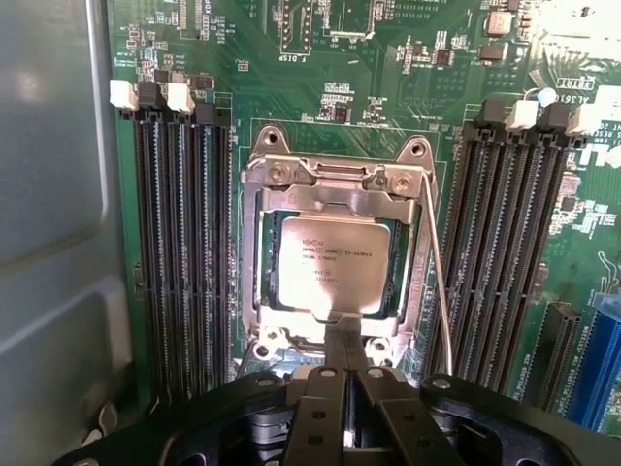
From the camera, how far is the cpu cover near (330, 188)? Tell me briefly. Approximately 14.4 centimeters.
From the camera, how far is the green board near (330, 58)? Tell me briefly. Approximately 13.7 centimeters.
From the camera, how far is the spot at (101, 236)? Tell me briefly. Approximately 15.3 centimeters.
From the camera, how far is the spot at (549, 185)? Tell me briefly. Approximately 14.0 centimeters.
